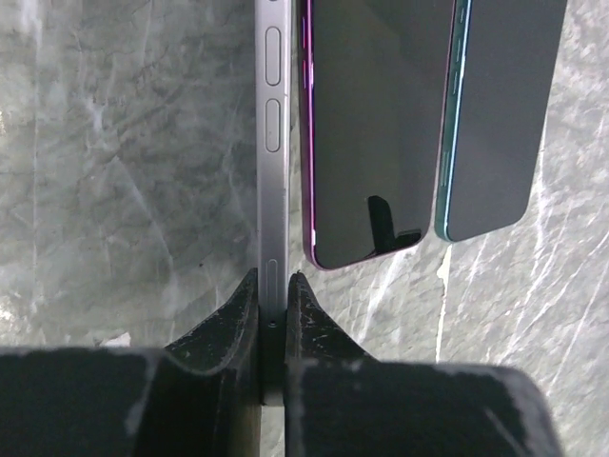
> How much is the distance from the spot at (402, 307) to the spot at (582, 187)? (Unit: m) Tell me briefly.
Roughly 0.172 meters.
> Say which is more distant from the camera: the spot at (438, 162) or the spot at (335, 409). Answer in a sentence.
The spot at (438, 162) sits farther back.
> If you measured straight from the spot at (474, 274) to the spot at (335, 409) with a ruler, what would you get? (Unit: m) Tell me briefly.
~0.251 meters
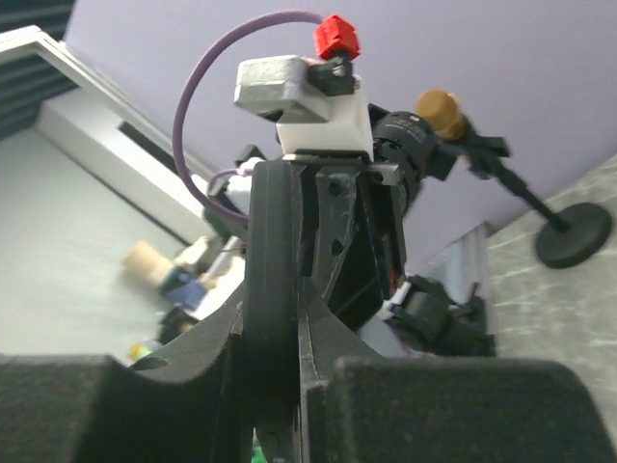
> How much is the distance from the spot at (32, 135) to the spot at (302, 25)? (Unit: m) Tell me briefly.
Roughly 3.420 meters.
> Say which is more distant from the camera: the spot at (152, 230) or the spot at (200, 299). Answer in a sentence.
The spot at (152, 230) sits farther back.
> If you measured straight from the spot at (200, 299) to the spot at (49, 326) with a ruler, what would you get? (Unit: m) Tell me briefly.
~0.950 meters
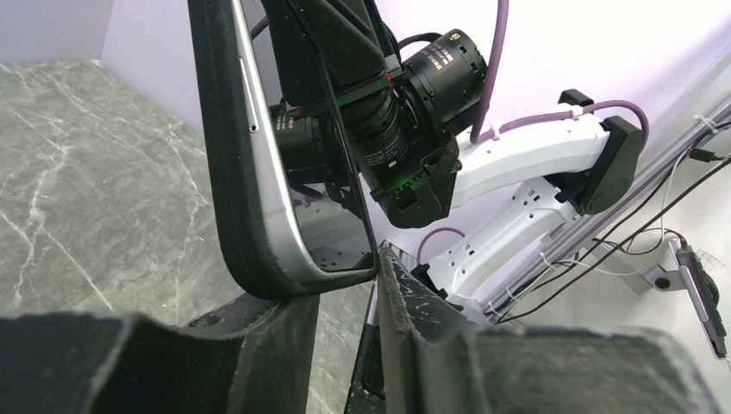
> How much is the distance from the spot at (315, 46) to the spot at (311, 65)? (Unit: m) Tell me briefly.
Roughly 0.010 meters.
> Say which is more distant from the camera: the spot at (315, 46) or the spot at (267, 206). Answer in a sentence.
The spot at (315, 46) sits farther back.
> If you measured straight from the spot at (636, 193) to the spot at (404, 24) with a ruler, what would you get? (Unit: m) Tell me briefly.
~0.520 meters
